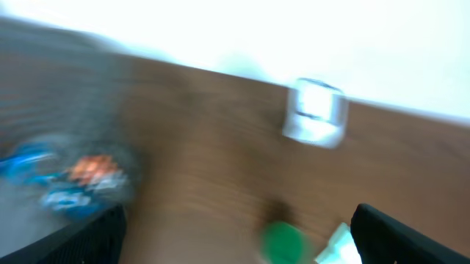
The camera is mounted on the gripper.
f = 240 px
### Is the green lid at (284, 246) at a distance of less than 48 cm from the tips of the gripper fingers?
yes

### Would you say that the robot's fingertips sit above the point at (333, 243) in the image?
yes

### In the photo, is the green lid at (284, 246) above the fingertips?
no

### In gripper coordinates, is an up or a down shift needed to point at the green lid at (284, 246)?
down

